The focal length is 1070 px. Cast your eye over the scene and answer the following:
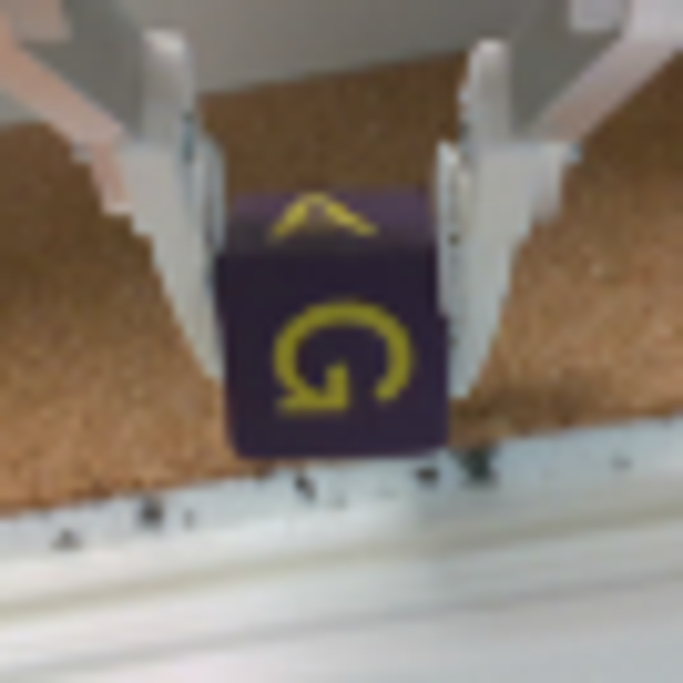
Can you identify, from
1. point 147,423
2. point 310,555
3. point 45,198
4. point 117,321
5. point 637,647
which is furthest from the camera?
point 45,198

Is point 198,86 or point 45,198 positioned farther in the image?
point 198,86

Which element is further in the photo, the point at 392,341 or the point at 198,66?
the point at 198,66

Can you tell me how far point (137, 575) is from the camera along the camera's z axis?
21.2 centimetres

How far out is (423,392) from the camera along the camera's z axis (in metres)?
0.19

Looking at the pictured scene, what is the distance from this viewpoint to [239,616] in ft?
0.65

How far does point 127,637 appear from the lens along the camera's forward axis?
0.20 metres

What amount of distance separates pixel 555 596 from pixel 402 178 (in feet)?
0.59

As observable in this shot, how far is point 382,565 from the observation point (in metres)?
0.20

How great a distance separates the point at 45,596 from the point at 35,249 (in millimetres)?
153

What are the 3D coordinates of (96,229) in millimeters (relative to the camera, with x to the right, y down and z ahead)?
(-78, -36, 344)

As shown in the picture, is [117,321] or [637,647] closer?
[637,647]

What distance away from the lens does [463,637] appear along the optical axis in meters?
0.18

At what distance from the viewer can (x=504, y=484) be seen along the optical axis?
215 mm

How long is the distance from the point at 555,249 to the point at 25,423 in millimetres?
136

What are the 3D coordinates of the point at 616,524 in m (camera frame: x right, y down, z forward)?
(0.051, 0.034, 0.200)

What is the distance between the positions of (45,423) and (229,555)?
0.06 meters

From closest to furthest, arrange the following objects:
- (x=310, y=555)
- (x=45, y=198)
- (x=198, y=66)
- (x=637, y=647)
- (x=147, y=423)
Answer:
1. (x=637, y=647)
2. (x=310, y=555)
3. (x=147, y=423)
4. (x=45, y=198)
5. (x=198, y=66)

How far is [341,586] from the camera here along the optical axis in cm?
19.9

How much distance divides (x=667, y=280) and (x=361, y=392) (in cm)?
9.7

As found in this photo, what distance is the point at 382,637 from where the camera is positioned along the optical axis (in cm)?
18.7

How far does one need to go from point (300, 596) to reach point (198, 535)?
30mm

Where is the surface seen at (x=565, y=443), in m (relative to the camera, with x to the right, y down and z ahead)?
(0.045, 0.020, 0.213)
